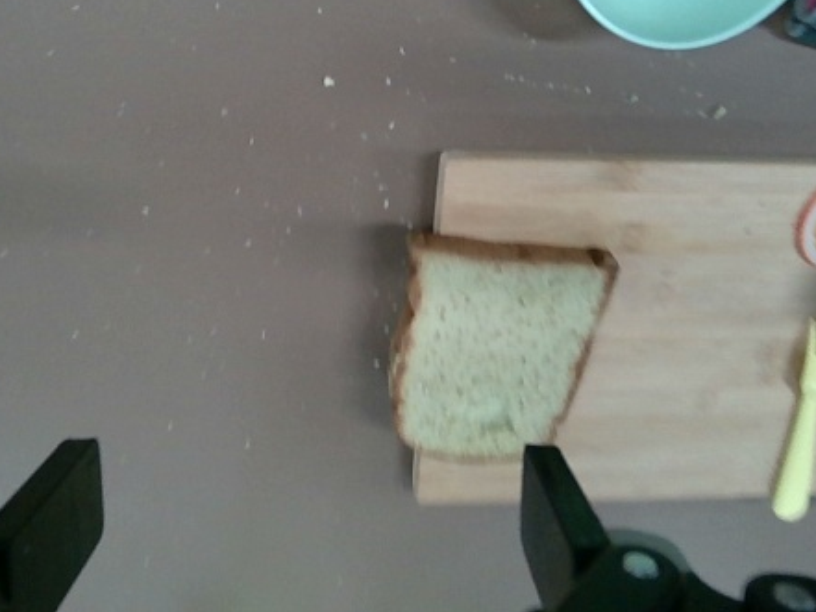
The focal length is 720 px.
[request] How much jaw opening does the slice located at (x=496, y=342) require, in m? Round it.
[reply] About 0.11m
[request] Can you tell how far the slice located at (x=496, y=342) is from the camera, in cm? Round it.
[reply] About 40cm
